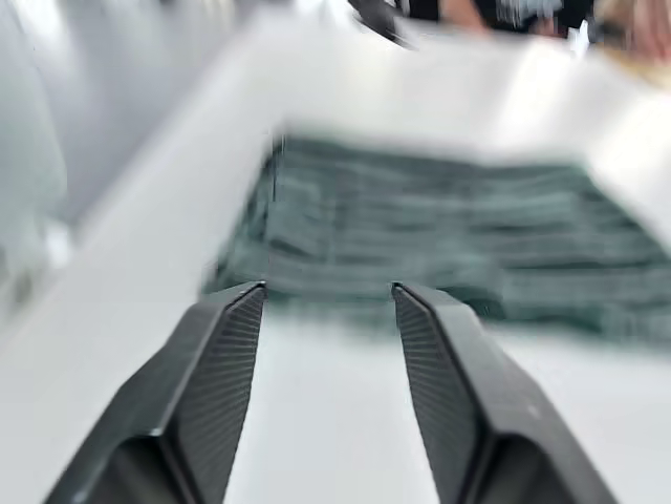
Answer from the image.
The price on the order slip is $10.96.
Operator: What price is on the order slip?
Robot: The price on the order slip is $10.96.
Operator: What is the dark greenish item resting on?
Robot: It is resting on a white, table-like surface.
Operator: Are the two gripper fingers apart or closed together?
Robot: Apart
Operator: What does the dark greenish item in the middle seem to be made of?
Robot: It seems to be made of soft fabric.
Operator: I'd like the distance from the camera to the folded shirt at 451,242.
Robot: 25.4 centimeters
